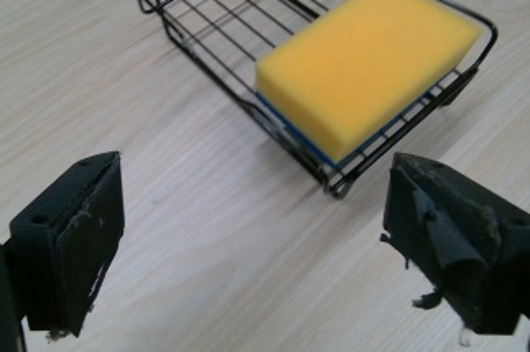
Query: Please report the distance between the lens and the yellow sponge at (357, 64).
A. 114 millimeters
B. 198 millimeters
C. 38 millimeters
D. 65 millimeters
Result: B
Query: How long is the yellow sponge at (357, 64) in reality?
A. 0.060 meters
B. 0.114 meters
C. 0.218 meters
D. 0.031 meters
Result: B
